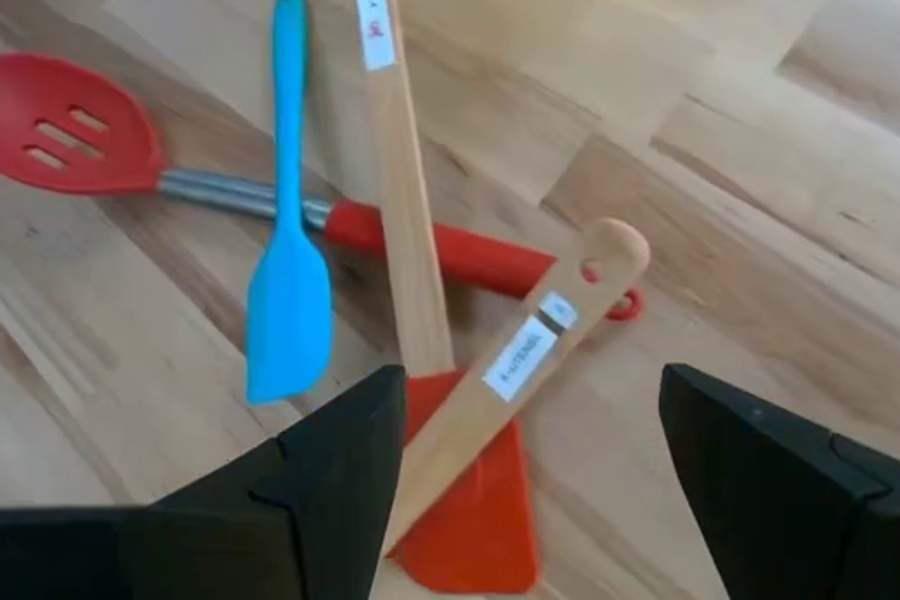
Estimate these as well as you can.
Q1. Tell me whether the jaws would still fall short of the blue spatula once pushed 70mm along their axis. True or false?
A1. True.

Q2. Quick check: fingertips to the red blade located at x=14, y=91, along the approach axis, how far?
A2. 200mm.

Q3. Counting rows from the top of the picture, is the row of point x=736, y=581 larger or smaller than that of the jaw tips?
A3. Larger.

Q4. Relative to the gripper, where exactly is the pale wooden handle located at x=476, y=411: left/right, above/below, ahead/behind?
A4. 16mm to the left; 54mm down; 73mm forward.

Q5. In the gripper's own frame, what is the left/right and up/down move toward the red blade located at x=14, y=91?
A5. 250mm to the left; 50mm up.

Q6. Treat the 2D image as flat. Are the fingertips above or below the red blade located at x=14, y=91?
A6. Below.

